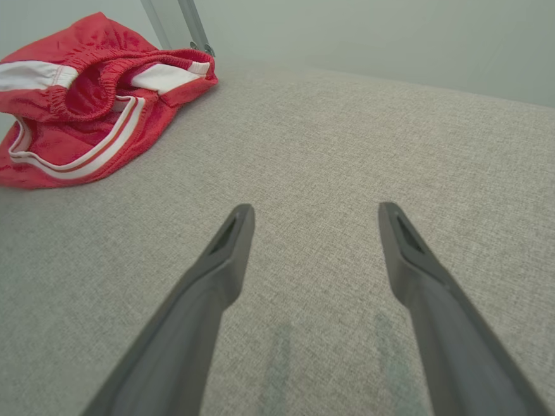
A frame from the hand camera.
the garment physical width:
226 millimeters
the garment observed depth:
294 millimeters
